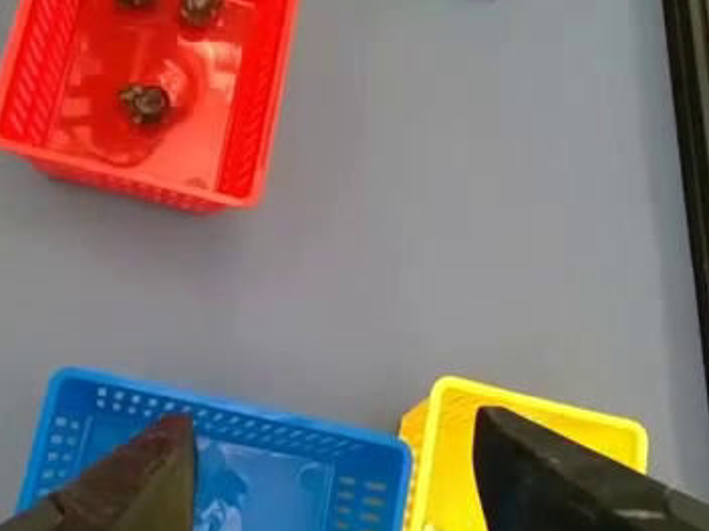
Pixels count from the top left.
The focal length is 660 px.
Input: Were the photo reflected across its vertical midline, where would the red basket at (87,47) end up, right or left?
Output: Right
Input: Say someone nudges the red basket at (87,47) straight toward the middle of the picture. Would it slide right or left?
Output: Right
